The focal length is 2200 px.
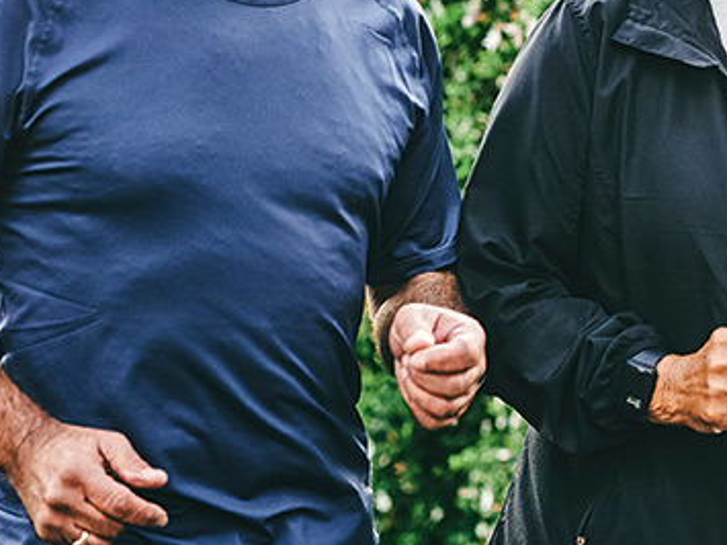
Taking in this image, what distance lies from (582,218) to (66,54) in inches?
26.2

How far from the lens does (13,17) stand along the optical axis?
2.75 meters

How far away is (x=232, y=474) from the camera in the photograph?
2778mm

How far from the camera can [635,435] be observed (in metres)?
2.68

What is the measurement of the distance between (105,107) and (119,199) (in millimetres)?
114

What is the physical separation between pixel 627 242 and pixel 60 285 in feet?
2.28

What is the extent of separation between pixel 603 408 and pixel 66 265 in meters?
0.68

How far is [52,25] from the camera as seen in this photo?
2774 millimetres

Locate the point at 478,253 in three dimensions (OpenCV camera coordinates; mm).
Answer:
(146, -25, 2805)

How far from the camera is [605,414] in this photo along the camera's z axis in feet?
8.59

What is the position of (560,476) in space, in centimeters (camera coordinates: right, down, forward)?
(25, 26, 277)

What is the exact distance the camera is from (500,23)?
5303mm

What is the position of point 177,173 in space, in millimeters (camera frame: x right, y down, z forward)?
(-222, -121, 2745)

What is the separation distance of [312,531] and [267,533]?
70 mm

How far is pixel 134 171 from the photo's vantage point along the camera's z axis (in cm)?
274

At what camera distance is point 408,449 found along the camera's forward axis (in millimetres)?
5682

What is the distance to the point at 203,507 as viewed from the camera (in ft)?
9.07
